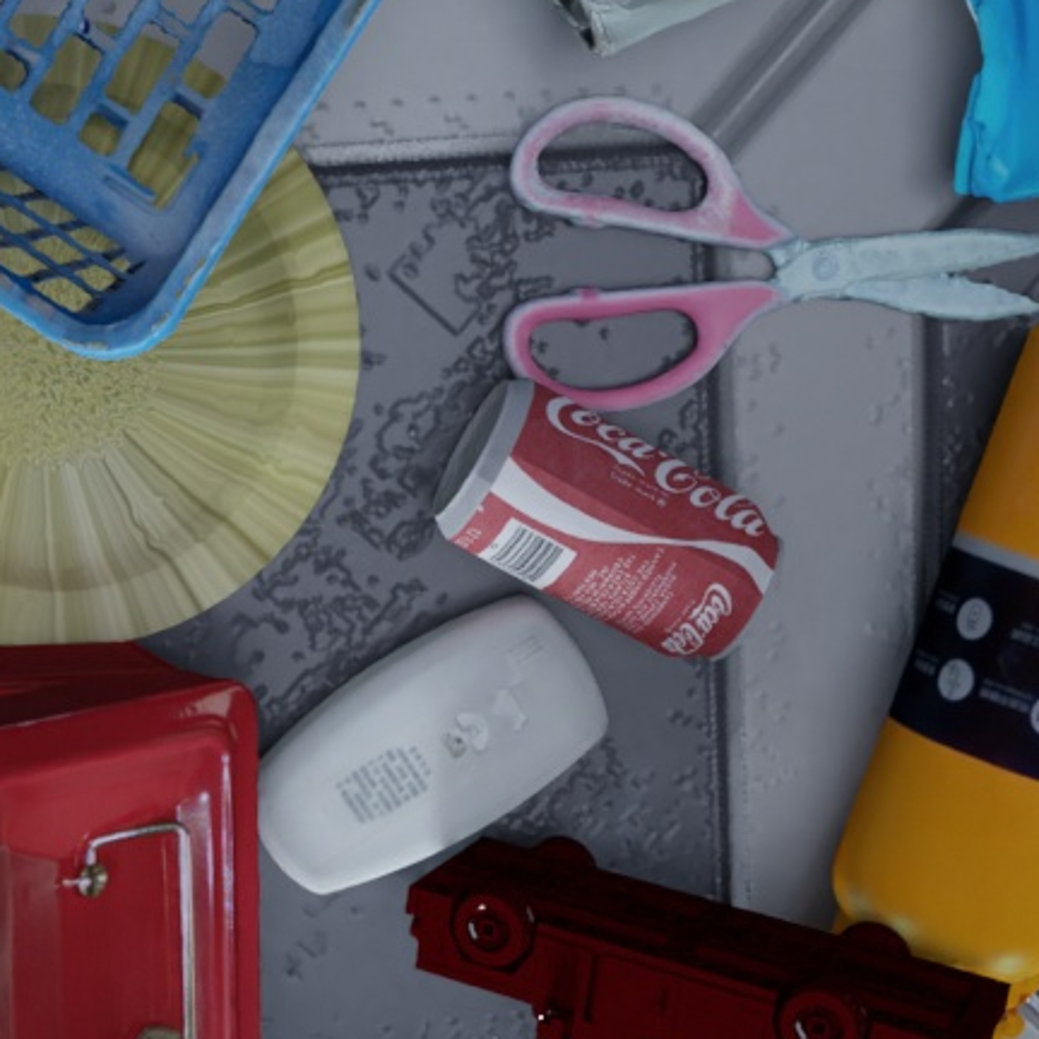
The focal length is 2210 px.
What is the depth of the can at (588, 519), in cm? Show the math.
Edges: (458, 443), (759, 606)
True span ≈ 10.2 cm
Span in the image = √((759 − 458)² + (606 − 443)²) = 342 px
Depth = focal length × true span ÷ span in the image = 2210 × 10.2 ÷ 342 = 65.9 cm
